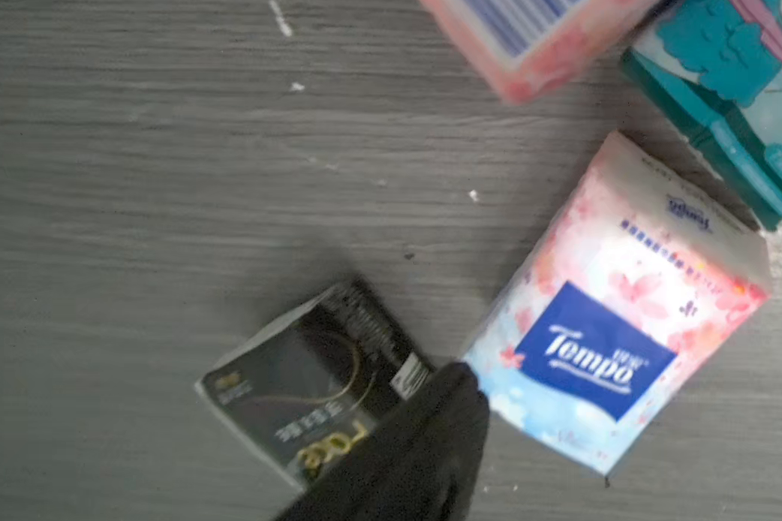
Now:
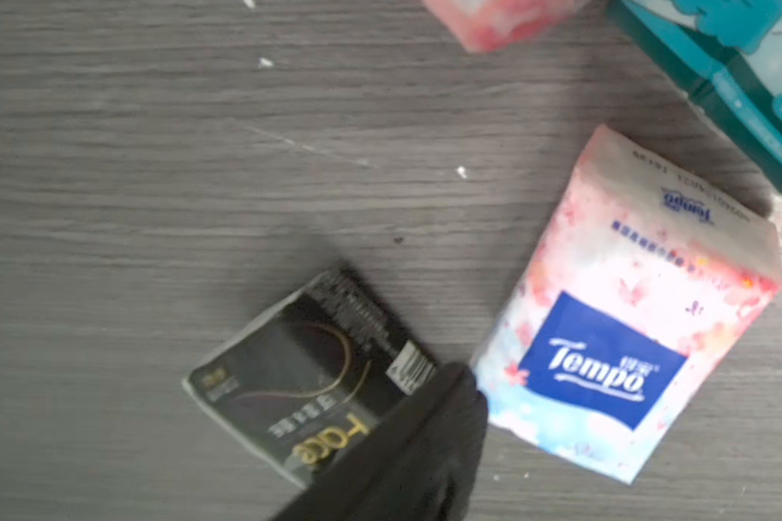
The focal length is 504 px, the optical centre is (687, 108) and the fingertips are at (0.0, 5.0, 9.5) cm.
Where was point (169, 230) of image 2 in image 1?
[190, 238]
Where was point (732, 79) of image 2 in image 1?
[728, 129]
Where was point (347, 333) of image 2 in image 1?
[356, 343]
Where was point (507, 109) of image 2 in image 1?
[520, 139]
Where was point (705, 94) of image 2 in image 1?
[703, 140]
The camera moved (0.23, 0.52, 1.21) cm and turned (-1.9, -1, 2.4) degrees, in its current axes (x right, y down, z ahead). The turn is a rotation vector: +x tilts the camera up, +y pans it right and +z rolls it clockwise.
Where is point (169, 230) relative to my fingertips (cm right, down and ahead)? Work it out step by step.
In image 1: (190, 238)
Lens distortion: small
Without the rotation = (190, 238) rotated by (1.9, 1, -2.4) degrees = (216, 238)
Parallax in x = 216 - 169 = 47 px
Pixels from centre = 216 - 687 = -471 px
Depth = (focal length × move right - pixels from centre × move ahead) / parallax = (504 × 0.23 - (-471) × 1.21) / 47 = (115.92 - (-569.91)) / 47 = 685.83 / 47 = 14.6 cm
Right of the camera ≈ -15.1 cm
Down from the camera ≈ 3.4 cm
From the fingertips = (right, down, depth) - fingertips = (-15.1, 3.4, 14.6) - (0.0, 5.0, 9.5) = (-15.1, -1.6, 5.1) cm
If I closed now, would that point be between the fingertips? no
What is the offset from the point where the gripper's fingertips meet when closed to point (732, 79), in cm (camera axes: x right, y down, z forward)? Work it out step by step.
In image 1: (728, 129)
Lens distortion: small, but non-square pixels can throw off triangulation
Estimated depth ≈ 9.5 cm
Right of the camera = (x - centre x) × depth / focal length = (732 - 687) × 9.5 / 504 = 0.8 cm
Down from the camera = (y - centre y) × depth / focal length = (79 - 108) × 9.5 / 504 = -0.5 cm
From the fingertips = (right, down, depth) - fingertips = (0.8, -0.5, 9.5) - (0.0, 5.0, 9.5) = (0.8, -5.5, 0.0) cm
If I closed now, would that point be between the fingertips? no
